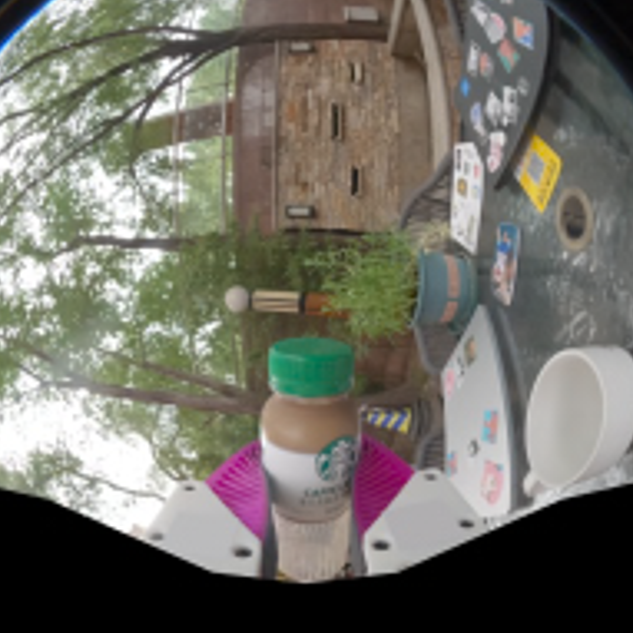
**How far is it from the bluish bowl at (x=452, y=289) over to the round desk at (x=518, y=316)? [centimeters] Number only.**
15.0

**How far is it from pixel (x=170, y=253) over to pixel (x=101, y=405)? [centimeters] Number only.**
268.1

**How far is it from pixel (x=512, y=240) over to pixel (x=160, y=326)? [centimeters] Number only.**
389.7

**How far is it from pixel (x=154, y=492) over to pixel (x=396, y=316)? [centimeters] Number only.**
507.9

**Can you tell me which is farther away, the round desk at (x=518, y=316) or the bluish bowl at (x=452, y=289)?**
bluish bowl

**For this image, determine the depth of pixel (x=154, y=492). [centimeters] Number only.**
357.3

